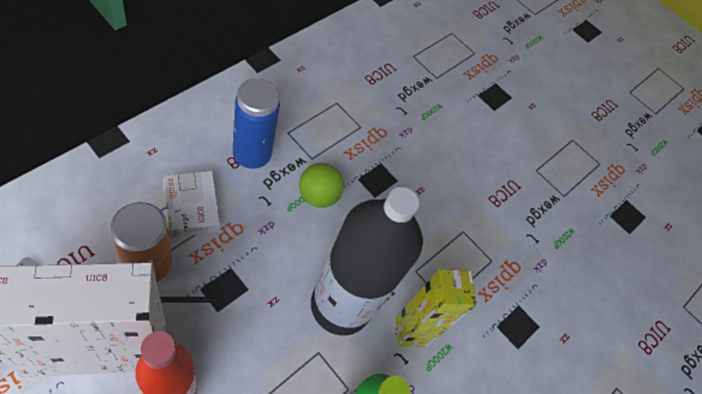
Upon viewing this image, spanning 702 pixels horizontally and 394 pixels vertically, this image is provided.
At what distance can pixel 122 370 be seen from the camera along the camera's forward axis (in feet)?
2.34

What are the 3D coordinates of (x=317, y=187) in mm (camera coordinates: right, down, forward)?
(-48, -14, 843)

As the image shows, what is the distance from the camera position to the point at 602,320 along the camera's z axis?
2.958 ft

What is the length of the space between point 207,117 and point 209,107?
0.78 inches

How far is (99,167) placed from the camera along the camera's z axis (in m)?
0.85

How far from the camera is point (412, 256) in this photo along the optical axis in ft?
2.00

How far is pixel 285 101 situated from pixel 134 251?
0.40 meters

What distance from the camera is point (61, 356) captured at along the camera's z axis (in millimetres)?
628

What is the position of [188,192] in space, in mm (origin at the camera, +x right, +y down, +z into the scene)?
(-235, -7, 829)

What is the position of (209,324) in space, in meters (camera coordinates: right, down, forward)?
(-0.189, 0.170, 0.774)

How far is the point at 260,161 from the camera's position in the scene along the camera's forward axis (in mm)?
882

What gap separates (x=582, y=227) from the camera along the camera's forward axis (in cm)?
97.5

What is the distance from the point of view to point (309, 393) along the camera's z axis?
2.494 feet

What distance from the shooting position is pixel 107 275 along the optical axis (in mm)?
561
